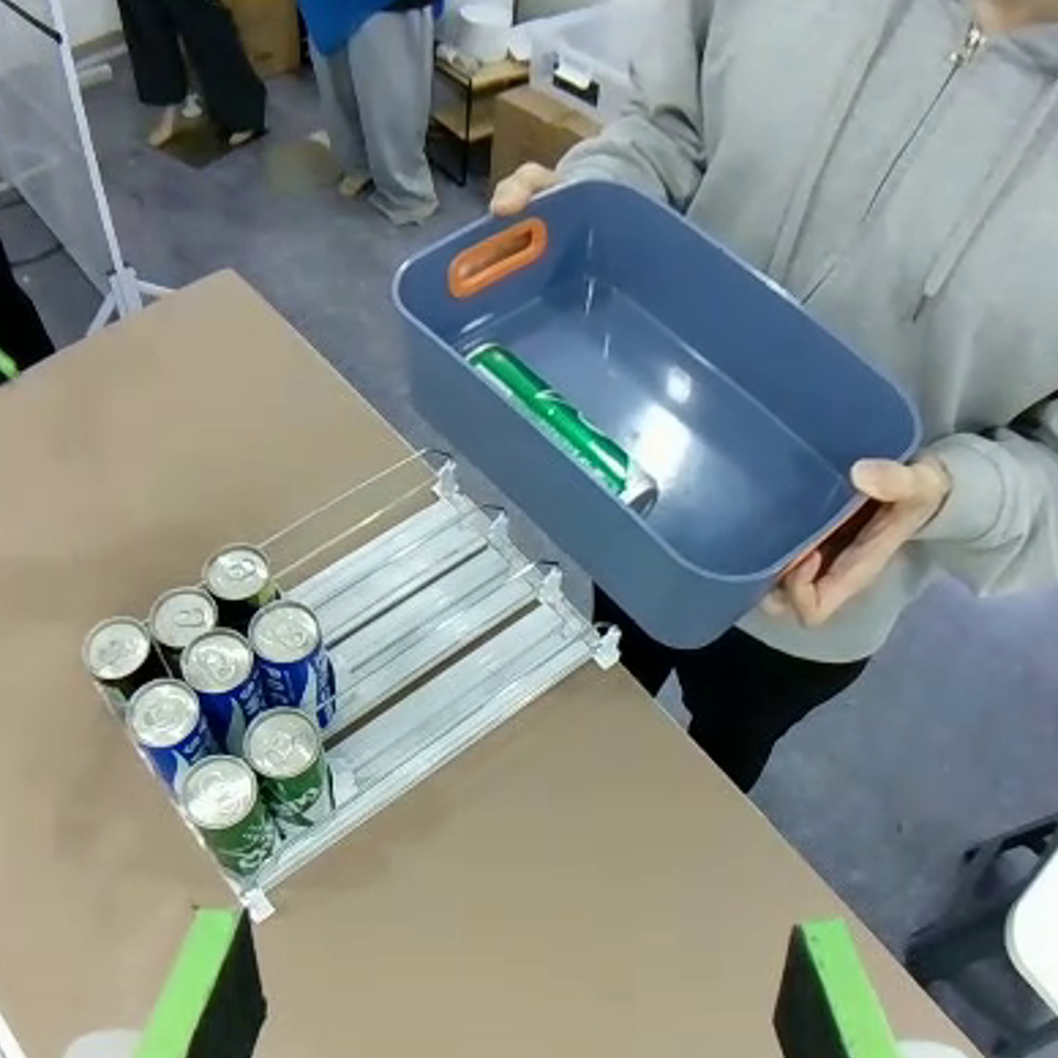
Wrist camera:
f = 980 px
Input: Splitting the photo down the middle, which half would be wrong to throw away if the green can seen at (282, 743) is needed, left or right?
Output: Left
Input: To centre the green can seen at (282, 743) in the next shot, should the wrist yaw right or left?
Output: Left
